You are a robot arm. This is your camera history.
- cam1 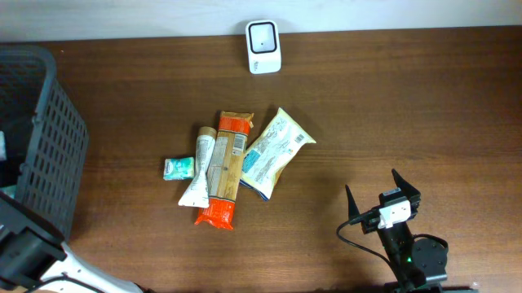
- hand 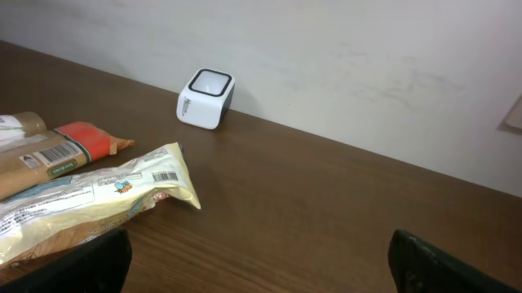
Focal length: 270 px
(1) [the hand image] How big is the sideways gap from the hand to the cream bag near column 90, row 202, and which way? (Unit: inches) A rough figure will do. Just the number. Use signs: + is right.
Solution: -6
